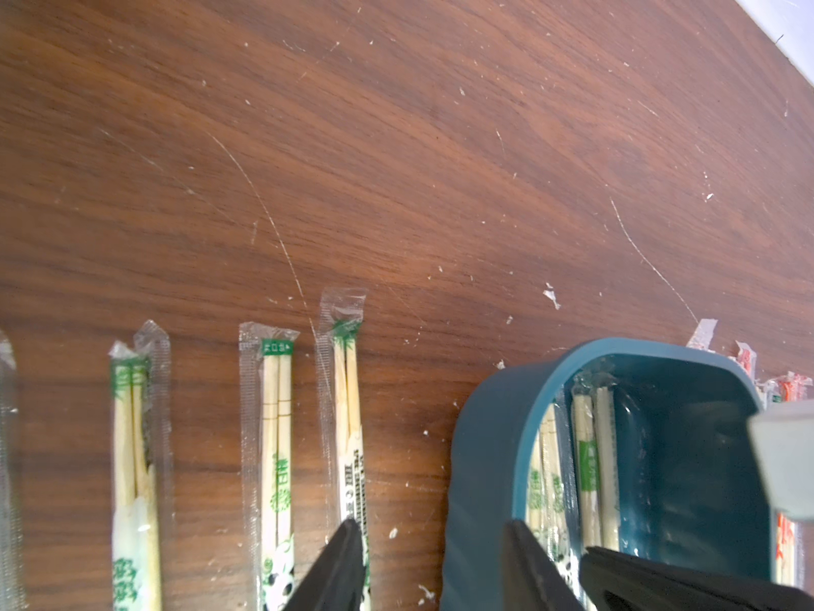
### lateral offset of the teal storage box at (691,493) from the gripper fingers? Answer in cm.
The left-right offset of the teal storage box with respect to the end effector is 15.4 centimeters right.

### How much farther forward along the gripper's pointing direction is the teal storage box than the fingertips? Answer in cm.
Moving straight along its axis, the tool tip reaches the level of the teal storage box after 7.7 centimeters.

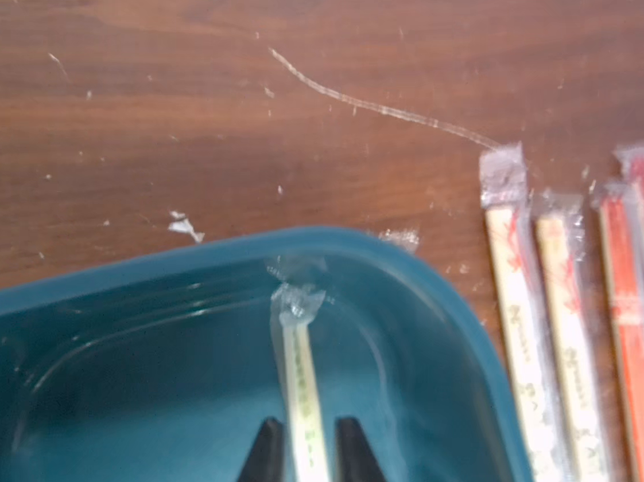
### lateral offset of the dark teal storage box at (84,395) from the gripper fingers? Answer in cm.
The left-right offset of the dark teal storage box with respect to the end effector is 8.0 centimeters left.

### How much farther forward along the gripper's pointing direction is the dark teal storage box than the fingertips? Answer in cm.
Moving straight along its axis, the tool tip reaches the level of the dark teal storage box after 3.4 centimeters.

